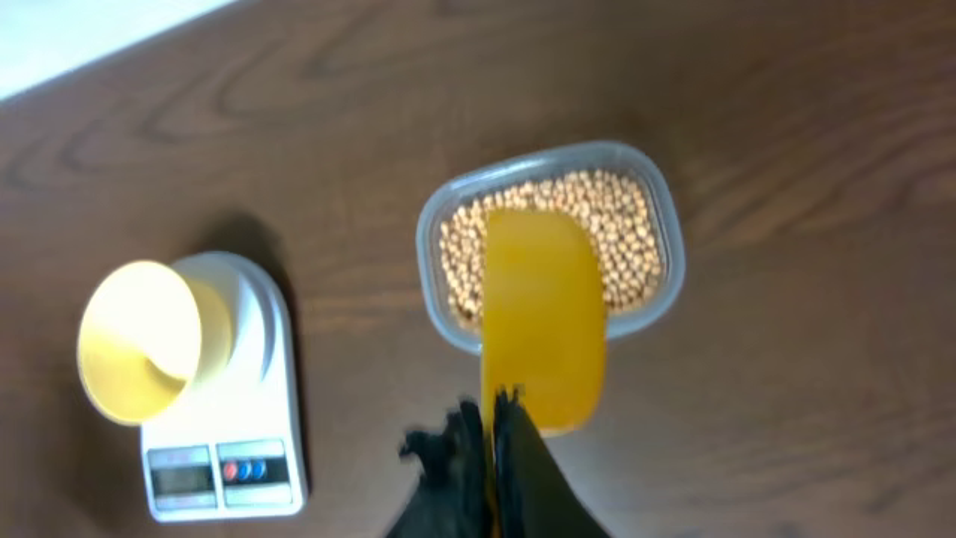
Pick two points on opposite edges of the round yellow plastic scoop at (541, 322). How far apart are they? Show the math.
True size ≈ 3.0 cm
Endpoints: (484, 321), (604, 324)
Size in pixels = √((604 - 484)² + (324 - 321)²) = 120 px
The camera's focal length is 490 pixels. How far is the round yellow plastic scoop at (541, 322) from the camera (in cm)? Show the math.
Depth = focal length · true size / size in pixels = 490 · 3.0 / 120 = 12.2 cm
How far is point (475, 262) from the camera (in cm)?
32.8
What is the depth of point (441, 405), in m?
0.376
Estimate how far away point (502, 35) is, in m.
0.402
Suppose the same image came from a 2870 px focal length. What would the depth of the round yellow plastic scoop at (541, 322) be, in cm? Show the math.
Depth = focal length · true size / size in pixels = 2870 · 3.0 / 120 = 71.8 cm
